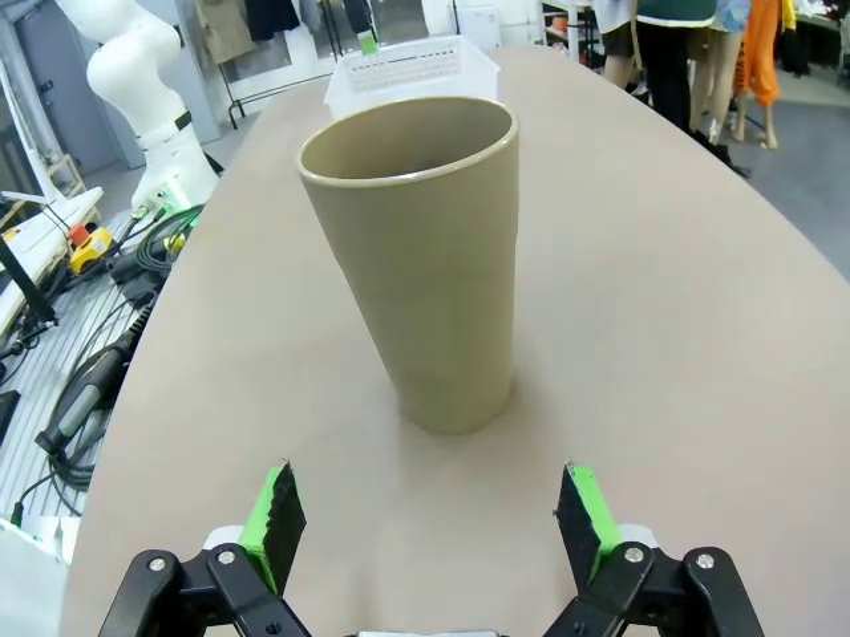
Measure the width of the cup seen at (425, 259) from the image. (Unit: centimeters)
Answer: I'd put it at 7.1 cm.
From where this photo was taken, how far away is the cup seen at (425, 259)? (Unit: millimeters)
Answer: Looks like 167 mm.
